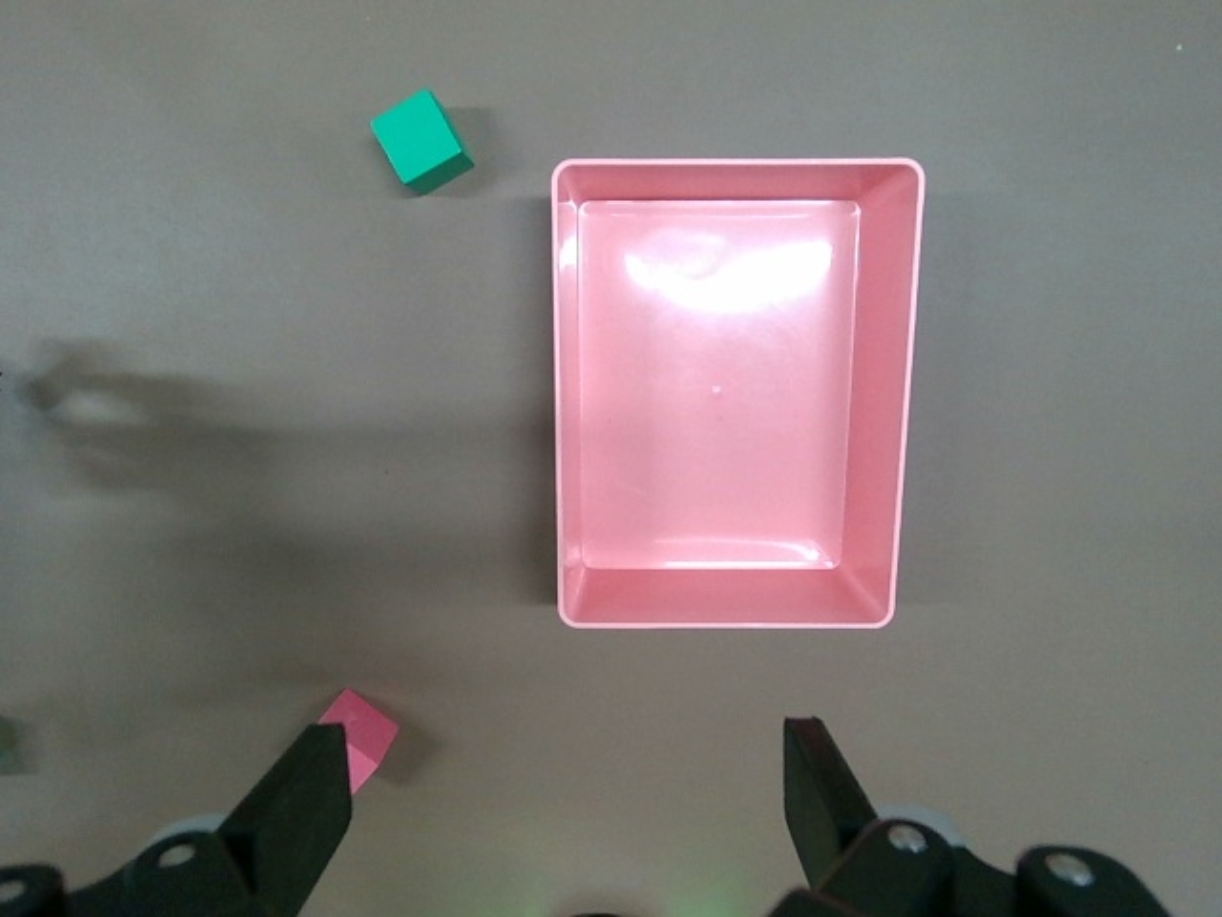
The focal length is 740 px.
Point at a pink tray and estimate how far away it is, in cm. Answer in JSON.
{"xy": [736, 297], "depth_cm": 58.1}
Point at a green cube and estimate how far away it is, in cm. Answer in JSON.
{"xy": [422, 144], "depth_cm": 51.9}
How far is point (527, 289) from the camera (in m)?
0.585
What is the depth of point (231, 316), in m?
0.594
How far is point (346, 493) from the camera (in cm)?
62.2
